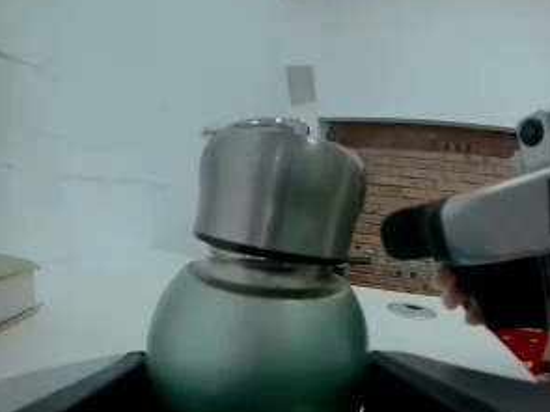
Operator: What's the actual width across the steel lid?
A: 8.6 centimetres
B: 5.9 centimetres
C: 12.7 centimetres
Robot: B: 5.9 centimetres
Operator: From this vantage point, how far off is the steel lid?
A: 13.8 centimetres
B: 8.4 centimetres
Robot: B: 8.4 centimetres
